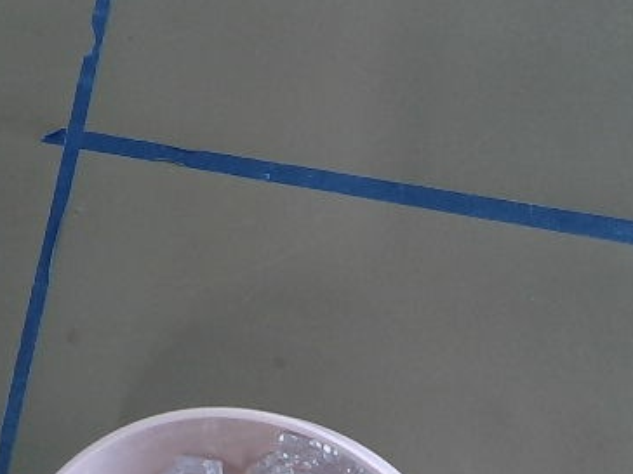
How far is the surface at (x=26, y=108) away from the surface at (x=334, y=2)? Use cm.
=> approximately 18.0 cm
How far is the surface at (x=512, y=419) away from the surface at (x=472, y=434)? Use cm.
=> approximately 1.9 cm
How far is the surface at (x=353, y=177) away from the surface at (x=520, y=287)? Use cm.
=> approximately 9.3 cm
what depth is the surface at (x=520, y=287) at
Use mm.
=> approximately 358 mm
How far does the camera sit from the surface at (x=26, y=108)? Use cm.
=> approximately 44.4 cm
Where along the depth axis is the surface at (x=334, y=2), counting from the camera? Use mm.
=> approximately 394 mm
